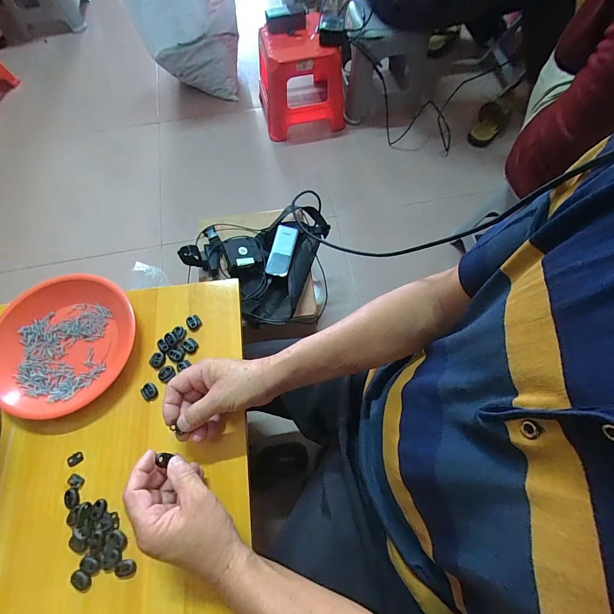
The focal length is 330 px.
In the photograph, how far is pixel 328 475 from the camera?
48.2cm

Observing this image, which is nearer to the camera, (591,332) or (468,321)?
(591,332)

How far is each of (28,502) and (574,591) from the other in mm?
533

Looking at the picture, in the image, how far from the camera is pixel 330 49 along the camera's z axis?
1190 millimetres

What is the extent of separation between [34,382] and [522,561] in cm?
55.5

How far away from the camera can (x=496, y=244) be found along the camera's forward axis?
314 millimetres

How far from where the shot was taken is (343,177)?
1.321 metres

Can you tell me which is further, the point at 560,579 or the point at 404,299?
the point at 404,299

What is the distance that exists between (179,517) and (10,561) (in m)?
0.238

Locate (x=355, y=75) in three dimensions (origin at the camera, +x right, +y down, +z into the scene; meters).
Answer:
(0.187, -0.903, 1.299)

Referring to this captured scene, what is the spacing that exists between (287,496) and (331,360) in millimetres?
620

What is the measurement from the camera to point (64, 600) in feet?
1.194

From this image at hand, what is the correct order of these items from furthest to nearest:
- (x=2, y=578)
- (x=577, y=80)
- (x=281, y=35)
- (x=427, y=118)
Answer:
(x=427, y=118) → (x=281, y=35) → (x=577, y=80) → (x=2, y=578)

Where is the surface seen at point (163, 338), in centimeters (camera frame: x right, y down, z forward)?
(-20.1, 4.4, 46.9)

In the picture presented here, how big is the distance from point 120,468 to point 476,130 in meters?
1.637

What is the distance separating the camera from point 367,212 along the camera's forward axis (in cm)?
127.3

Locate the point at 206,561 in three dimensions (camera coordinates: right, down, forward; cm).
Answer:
(-9.3, 23.4, 30.7)

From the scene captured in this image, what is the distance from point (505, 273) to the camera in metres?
0.287

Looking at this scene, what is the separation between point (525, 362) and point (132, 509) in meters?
0.362

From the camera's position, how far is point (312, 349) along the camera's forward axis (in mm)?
397

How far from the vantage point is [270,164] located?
153.0cm

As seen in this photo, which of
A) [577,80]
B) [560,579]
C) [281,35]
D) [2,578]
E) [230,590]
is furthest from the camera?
[281,35]
